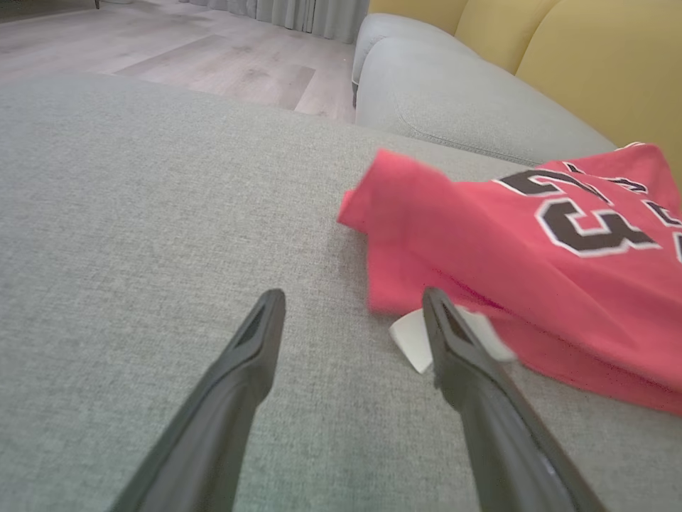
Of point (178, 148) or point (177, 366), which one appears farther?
point (178, 148)

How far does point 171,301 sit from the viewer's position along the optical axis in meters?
0.150

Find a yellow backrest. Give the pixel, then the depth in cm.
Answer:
(663, 92), 73.0 cm

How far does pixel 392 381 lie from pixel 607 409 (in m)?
0.103

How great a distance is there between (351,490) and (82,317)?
12.2 centimetres

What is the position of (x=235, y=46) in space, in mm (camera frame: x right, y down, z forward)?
(-655, -1303, 2205)

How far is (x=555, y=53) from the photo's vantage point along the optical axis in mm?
1191

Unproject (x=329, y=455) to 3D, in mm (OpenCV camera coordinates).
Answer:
(-4, 70, 118)

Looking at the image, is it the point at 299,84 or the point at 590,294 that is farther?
the point at 299,84

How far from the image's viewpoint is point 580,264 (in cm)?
17.6

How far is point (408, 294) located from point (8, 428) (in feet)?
0.514

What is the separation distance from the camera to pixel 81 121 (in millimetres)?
259

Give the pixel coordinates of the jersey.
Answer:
(578,284)

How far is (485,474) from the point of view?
6.6cm

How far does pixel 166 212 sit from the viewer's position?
19.0 cm

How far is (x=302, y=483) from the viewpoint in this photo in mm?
111

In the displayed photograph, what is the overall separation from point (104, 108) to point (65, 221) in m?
0.163

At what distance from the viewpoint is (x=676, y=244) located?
0.207 m

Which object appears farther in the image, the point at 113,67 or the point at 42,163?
the point at 113,67
